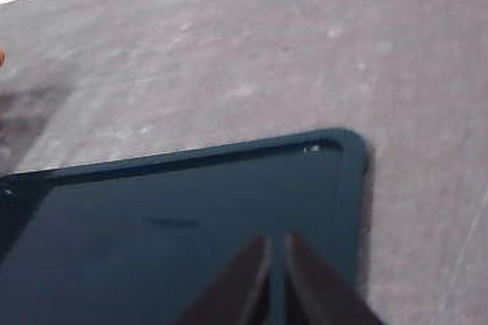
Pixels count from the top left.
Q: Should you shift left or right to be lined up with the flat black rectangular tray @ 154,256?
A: left
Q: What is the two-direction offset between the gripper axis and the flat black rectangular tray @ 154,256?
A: 2.4 inches to the left, 4.7 inches down
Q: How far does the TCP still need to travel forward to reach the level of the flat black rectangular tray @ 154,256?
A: 6.5 inches
